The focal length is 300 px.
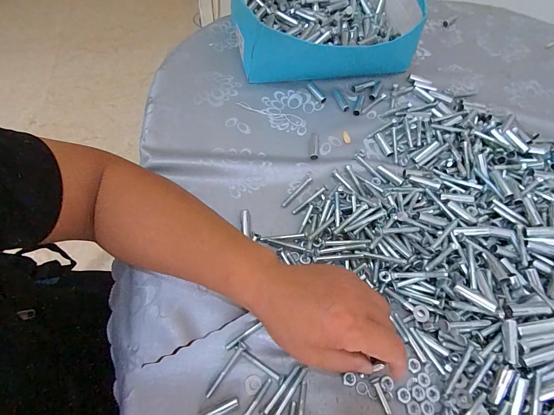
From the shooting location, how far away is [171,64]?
49.8 centimetres

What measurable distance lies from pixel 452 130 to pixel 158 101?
44.2cm

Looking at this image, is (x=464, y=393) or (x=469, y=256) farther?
(x=469, y=256)

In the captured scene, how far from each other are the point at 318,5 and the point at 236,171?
345 mm

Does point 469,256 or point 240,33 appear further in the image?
point 240,33

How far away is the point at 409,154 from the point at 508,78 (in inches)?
11.14

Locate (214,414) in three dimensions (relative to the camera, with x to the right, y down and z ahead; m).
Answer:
(-0.056, 0.186, 0.273)

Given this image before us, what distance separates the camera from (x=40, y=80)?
1502mm

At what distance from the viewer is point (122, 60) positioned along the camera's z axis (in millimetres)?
1592

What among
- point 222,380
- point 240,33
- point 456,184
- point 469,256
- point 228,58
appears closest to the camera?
point 222,380

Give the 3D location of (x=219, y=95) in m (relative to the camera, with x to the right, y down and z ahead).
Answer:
(-0.089, -0.173, 0.469)

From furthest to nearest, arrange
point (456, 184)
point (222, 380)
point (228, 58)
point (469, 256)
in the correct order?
point (228, 58) → point (456, 184) → point (469, 256) → point (222, 380)

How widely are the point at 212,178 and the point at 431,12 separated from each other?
58.8cm

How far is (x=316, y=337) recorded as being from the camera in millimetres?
239

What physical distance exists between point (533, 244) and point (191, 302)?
397 mm

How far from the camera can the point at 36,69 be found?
1531 millimetres

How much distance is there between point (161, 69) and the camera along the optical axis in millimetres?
491

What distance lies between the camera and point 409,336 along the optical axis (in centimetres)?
31.7

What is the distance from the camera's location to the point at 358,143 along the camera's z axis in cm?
44.5

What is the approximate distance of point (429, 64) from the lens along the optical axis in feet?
1.78

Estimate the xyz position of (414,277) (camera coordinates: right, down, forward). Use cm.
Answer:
(14.9, 7.6, 33.0)

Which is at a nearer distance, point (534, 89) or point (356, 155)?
point (356, 155)

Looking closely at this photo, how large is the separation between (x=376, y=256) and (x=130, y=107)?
143.0 cm
